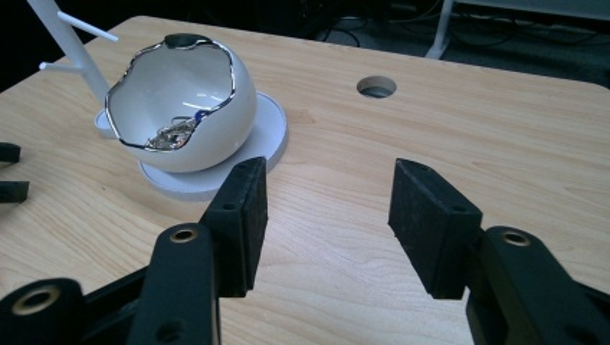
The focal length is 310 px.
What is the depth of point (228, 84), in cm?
32.0
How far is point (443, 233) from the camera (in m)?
0.07
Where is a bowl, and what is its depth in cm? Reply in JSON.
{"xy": [180, 99], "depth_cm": 33.9}
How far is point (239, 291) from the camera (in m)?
0.08
